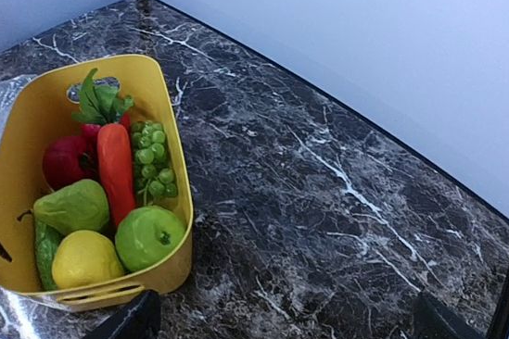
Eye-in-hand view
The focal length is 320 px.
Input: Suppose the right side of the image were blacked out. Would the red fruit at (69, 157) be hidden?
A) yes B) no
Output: B) no
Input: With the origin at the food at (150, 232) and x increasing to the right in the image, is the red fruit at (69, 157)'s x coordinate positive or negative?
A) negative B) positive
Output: A) negative
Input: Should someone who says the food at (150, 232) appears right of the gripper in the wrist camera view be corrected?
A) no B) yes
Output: B) yes
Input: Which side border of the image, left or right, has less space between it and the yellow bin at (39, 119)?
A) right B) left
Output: B) left
